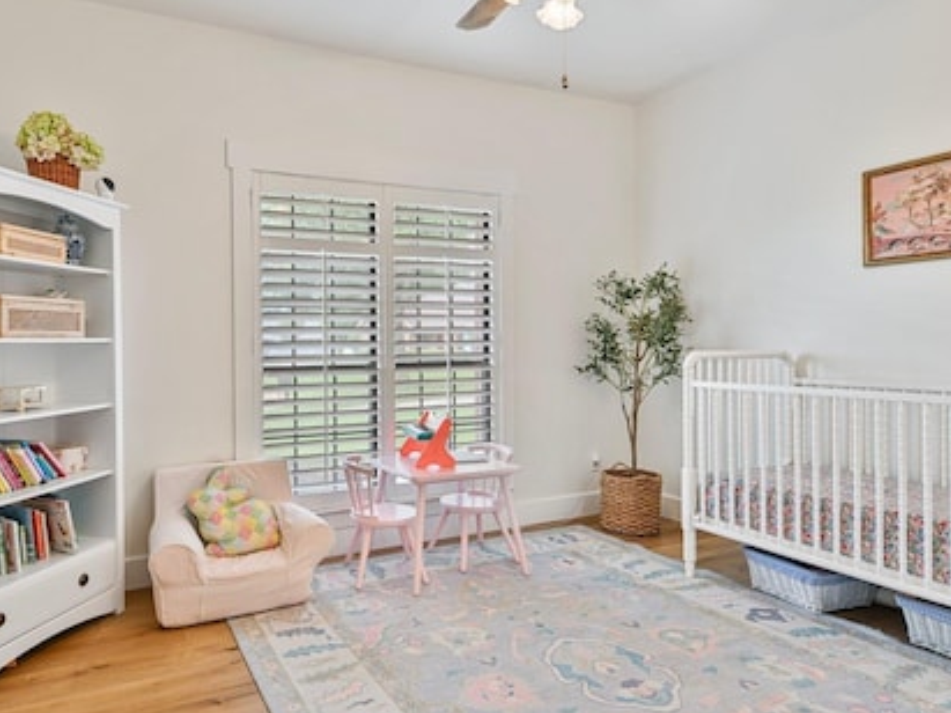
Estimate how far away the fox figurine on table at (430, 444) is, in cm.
324.0
